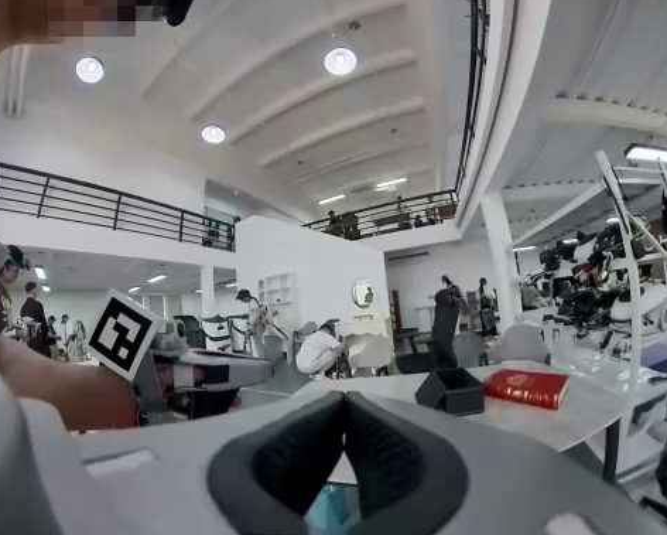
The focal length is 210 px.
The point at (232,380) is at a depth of 19cm.
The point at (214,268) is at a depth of 539cm.
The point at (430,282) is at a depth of 580cm.
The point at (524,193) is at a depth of 266cm.
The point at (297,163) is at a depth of 745cm.
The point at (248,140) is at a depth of 624cm.
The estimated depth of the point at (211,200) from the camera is 640cm.
